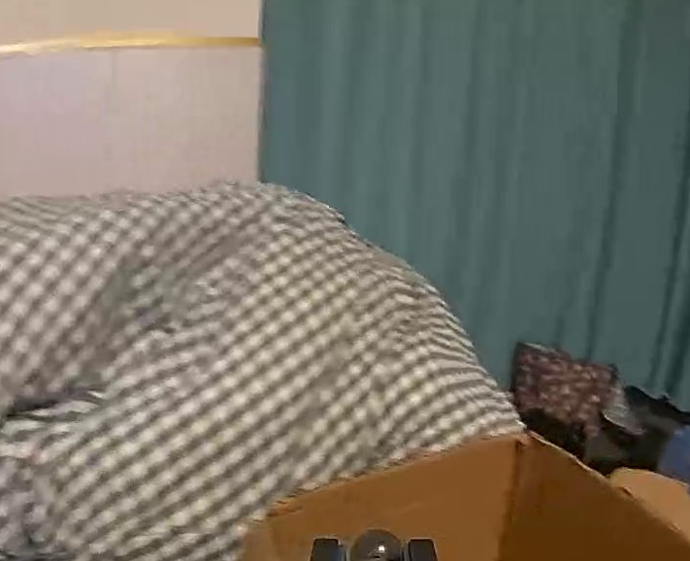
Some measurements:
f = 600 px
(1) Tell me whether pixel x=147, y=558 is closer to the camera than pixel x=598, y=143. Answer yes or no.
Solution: Yes.
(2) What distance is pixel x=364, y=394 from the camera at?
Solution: 55.0 cm.
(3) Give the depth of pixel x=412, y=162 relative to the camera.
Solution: 157.1 cm.
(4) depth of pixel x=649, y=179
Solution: 195.4 cm.
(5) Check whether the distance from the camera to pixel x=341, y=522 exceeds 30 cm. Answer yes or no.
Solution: Yes.
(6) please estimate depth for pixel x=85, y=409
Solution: 45.1 cm.
